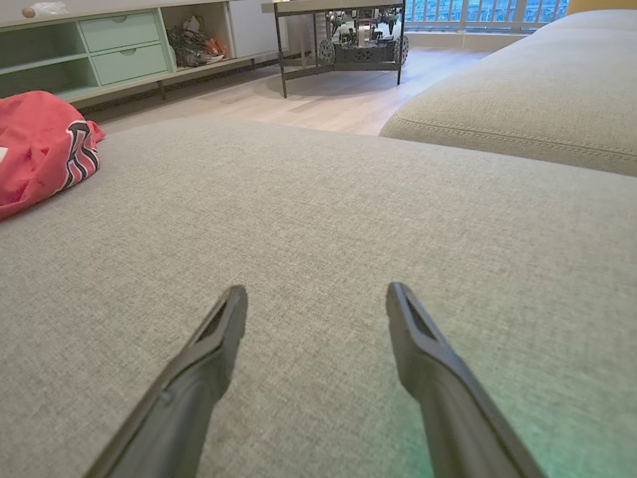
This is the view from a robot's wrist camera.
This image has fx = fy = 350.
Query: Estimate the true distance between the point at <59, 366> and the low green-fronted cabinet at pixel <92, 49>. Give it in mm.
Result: 2205 mm.
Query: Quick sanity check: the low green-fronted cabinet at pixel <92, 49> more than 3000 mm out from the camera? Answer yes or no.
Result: No.
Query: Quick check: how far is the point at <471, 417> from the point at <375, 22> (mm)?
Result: 3215 mm.
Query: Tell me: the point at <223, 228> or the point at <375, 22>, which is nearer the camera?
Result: The point at <223, 228>.
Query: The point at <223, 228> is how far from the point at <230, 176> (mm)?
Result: 69 mm.
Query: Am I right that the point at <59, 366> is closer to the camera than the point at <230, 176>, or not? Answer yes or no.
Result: Yes.
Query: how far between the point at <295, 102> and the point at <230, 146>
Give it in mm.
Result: 1852 mm.
